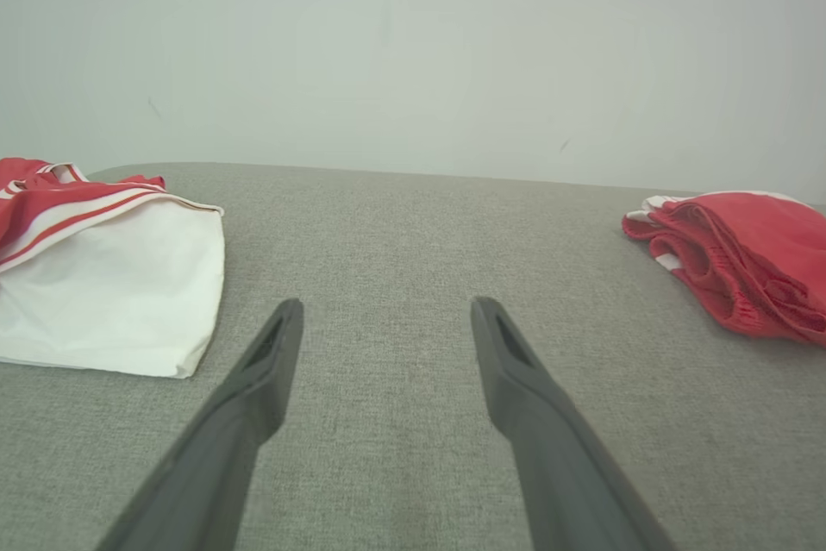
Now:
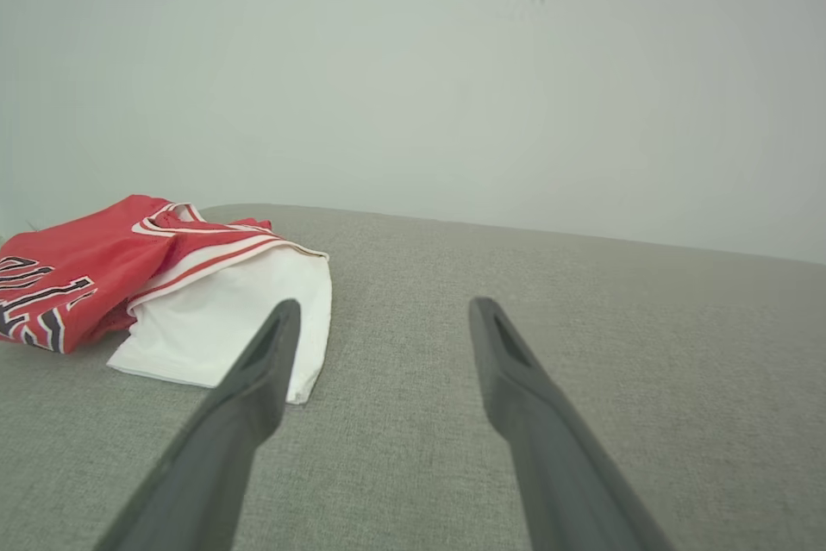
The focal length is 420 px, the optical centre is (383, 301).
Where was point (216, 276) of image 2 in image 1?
[78, 239]
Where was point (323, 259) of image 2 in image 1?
[216, 213]
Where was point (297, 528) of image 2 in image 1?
hidden
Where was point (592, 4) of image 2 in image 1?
out of view
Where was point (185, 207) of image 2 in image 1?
[66, 168]
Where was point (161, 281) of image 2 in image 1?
[13, 249]
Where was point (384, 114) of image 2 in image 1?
[301, 56]
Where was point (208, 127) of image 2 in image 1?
[103, 79]
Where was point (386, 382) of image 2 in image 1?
hidden
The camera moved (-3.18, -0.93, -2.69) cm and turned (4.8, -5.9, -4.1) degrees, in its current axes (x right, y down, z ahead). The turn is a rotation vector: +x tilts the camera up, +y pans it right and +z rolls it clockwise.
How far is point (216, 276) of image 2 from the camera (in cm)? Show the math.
In image 1: (78, 239)
Lens distortion: too large to triangulate
Depth ≈ 26.8 cm
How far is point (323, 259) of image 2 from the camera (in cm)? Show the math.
In image 1: (216, 213)
Lens distortion: small
With the camera's turn undone = (216, 213) rotated by (-4.8, 5.9, 4.1) degrees = (271, 242)
Disparity in x = 271 - 323 = -52 px
Pixels from centre = 271 - 383 = -112 px
Depth = (focal length * move right - pixels from centre * move ahead) / disparity = (420 * (-3.18) - (-112) * (-2.69)) / (-52) = (-1335.6 - 301.28) / (-52) = -1636.88 / (-52) = 31.5 cm
